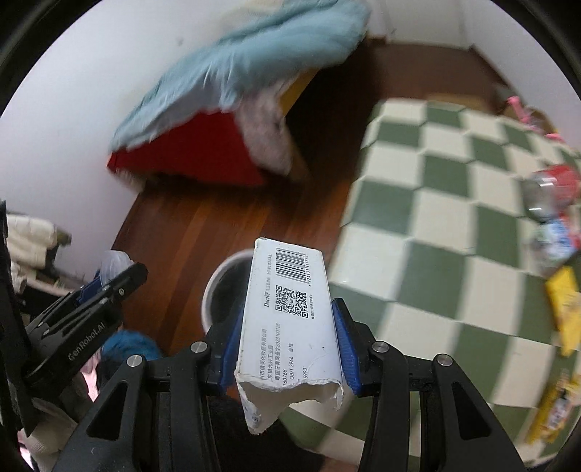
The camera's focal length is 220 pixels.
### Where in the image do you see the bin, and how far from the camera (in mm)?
(225, 280), 561 mm

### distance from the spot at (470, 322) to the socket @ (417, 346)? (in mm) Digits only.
Not in this picture.

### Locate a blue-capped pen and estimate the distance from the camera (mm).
Blue-capped pen not visible.

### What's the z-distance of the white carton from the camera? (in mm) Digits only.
93

